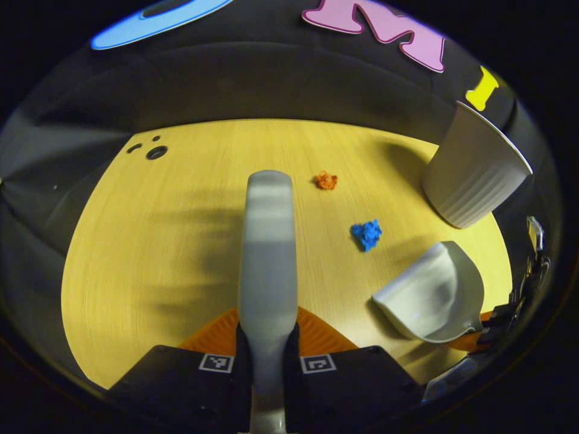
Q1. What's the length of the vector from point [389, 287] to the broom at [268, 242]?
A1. Around 0.203 m.

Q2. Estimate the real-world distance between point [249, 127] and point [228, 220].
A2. Around 0.312 m.

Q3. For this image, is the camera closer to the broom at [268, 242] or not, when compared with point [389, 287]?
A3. Yep.

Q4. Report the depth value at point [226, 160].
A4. Around 0.351 m.

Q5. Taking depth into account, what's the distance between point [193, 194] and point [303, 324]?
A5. Around 0.280 m.

